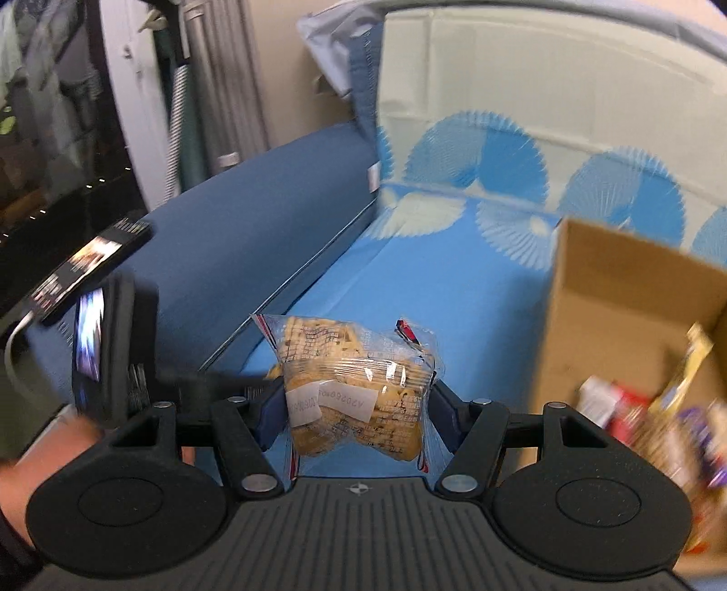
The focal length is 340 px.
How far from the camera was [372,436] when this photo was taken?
115mm

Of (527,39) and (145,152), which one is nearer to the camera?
(527,39)

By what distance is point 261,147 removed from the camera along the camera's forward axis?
3.087 feet

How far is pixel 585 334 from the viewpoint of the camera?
334 millimetres

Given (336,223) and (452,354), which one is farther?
(336,223)

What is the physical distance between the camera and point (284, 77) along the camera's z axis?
2.658 feet

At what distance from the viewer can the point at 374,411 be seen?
11.4 centimetres

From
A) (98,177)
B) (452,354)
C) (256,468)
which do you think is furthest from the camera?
(98,177)

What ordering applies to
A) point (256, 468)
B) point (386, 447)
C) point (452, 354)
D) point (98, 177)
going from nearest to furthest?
point (256, 468)
point (386, 447)
point (452, 354)
point (98, 177)

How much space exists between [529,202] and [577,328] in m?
0.29

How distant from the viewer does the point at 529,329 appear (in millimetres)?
400

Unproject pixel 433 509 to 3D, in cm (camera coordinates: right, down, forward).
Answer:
(1.2, 3.5, 4.9)

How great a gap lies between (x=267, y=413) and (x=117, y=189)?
1.20 m

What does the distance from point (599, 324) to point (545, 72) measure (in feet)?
1.41

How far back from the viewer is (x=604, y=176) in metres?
0.45

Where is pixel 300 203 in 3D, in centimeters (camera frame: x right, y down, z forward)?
(-8.7, -14.7, 47.4)

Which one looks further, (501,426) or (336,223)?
(336,223)

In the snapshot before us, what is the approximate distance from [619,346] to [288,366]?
377mm

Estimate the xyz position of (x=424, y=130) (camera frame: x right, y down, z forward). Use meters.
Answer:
(0.120, -0.325, 0.568)

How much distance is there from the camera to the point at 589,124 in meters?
0.42

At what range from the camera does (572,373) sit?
30.0 cm

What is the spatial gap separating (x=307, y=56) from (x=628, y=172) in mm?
820

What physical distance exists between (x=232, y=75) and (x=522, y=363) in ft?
3.25
